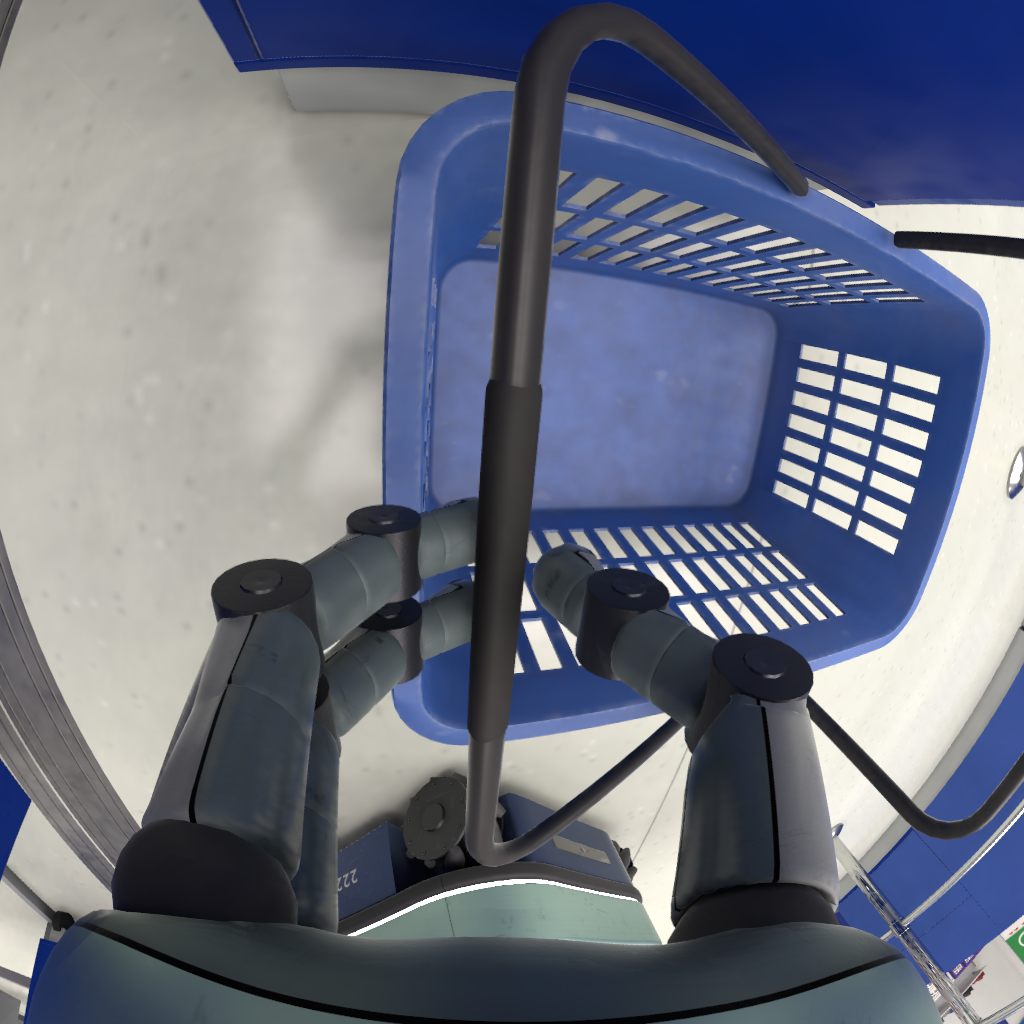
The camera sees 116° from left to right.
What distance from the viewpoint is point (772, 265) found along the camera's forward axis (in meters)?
0.284

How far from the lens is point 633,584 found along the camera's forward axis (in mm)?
105

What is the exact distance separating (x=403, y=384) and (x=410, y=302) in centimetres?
2.9

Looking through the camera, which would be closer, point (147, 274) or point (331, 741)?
point (331, 741)

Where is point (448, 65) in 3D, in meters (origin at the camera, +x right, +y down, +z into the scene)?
(-0.037, -0.261, 0.212)

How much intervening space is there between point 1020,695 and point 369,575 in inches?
91.41

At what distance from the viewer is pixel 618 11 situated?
7.3cm

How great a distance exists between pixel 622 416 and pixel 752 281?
0.169 metres

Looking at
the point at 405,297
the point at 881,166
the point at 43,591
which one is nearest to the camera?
the point at 405,297

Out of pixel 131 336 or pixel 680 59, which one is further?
pixel 131 336

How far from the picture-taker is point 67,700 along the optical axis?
0.406m

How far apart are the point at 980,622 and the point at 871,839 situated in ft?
4.726

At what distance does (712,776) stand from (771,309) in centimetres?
50.0

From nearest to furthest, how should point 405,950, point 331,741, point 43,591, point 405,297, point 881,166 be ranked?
point 405,950 < point 331,741 < point 405,297 < point 881,166 < point 43,591

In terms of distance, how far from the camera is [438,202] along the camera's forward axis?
0.561ft

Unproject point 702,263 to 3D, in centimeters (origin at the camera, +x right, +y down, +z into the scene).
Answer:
(13.8, -18.0, 31.8)

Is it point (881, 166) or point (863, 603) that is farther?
point (863, 603)

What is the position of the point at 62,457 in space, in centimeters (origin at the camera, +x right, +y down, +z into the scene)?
(-40.4, -4.9, 32.5)

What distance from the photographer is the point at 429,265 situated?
15.8 centimetres

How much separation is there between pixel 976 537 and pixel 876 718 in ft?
1.586

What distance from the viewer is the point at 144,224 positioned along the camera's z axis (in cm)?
28.0

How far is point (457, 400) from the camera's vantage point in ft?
1.326

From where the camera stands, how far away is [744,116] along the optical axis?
0.118 m
